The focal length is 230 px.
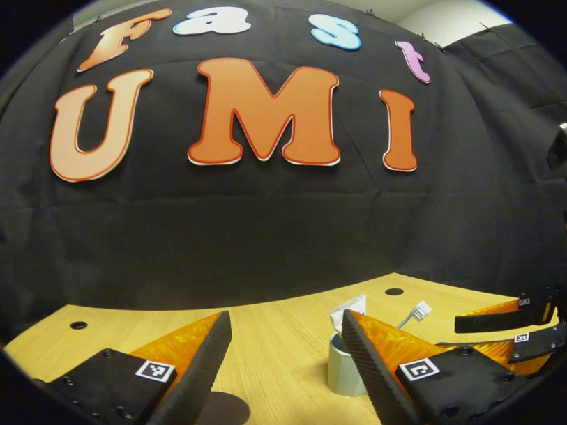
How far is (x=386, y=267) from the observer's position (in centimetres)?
67.1

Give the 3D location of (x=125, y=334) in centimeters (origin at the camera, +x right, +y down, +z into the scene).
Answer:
(-35.5, 30.5, 33.3)

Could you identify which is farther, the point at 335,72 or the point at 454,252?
the point at 454,252

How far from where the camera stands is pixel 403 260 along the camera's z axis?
2.286 feet

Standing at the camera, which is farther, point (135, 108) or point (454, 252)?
point (454, 252)

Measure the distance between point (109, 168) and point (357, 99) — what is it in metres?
0.677

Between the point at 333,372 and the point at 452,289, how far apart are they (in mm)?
499

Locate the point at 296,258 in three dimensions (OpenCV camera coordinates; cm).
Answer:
(3.4, 13.4, 55.6)

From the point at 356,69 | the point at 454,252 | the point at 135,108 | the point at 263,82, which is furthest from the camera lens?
the point at 454,252

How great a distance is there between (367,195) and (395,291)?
0.324 m

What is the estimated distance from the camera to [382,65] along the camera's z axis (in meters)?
0.572

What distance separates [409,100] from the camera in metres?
0.620

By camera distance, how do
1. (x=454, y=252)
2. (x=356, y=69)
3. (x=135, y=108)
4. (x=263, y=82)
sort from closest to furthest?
(x=135, y=108), (x=263, y=82), (x=356, y=69), (x=454, y=252)

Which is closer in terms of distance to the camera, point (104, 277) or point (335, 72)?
point (104, 277)

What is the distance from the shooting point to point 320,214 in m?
0.560

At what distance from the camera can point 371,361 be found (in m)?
0.076

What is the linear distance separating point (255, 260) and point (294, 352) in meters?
0.264

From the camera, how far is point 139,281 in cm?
42.7

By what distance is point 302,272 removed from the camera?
56.6cm

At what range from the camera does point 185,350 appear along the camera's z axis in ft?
0.269

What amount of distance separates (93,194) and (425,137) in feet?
3.387

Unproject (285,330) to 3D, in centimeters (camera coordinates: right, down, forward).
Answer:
(0.5, 28.3, 41.1)

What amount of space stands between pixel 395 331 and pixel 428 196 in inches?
30.59
